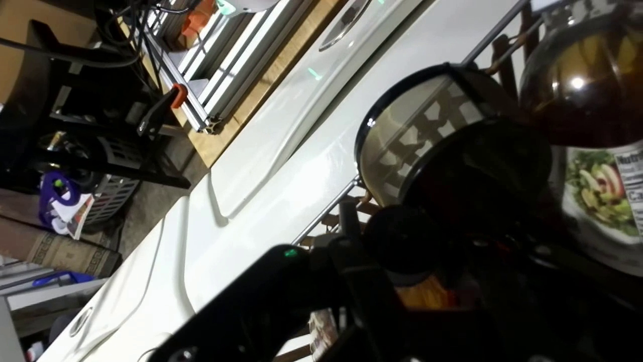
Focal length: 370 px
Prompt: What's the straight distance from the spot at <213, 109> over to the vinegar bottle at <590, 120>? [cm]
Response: ~55.8cm

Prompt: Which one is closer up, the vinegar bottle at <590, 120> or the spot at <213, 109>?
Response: The vinegar bottle at <590, 120>

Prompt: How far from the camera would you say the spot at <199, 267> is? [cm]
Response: ~44.3cm

